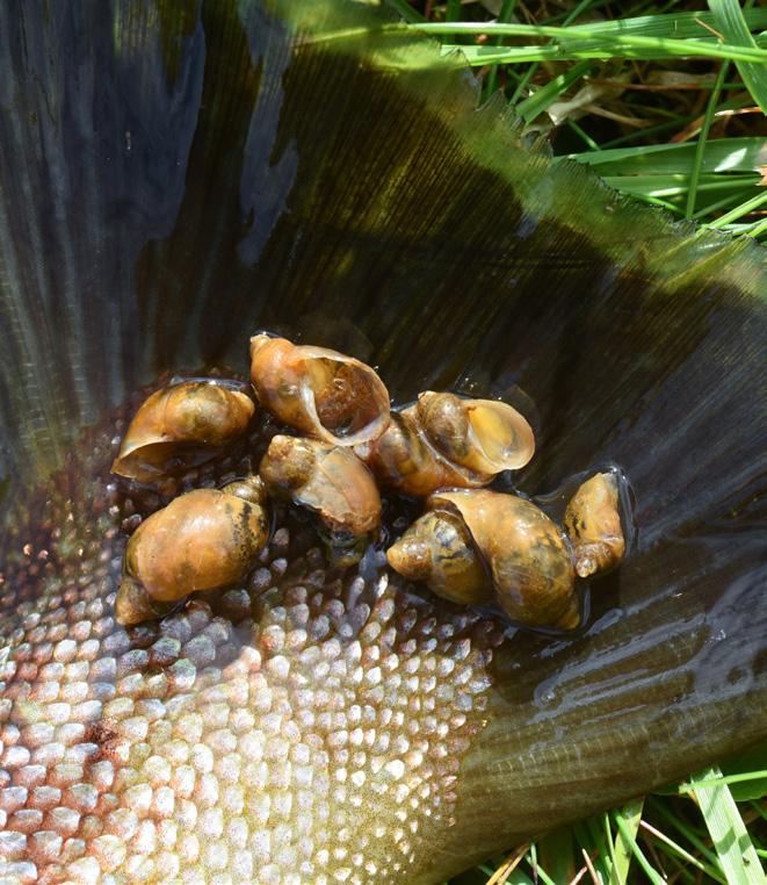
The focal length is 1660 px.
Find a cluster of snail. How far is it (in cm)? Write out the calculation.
Pixel: (348, 488)
Edges: (118, 457), (620, 526)
Apparent span = √((620 - 118)² + (526 - 457)²) = 507 px
Real span ≈ 4.6 cm
Distance from the camera = focal length × real span / apparent span = 1660 × 4.6 / 507 = 15.1 cm
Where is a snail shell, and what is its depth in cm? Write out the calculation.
Pixel: (498, 552)
Edges: (414, 524), (577, 596)
Apparent span = √((577 - 414)² + (596 - 524)²) = 178 px
Real span ≈ 1.6 cm
Distance from the camera = focal length × real span / apparent span = 1660 × 1.6 / 178 = 14.9 cm
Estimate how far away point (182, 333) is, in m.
0.156
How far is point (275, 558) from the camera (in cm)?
15.6
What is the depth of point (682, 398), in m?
0.158
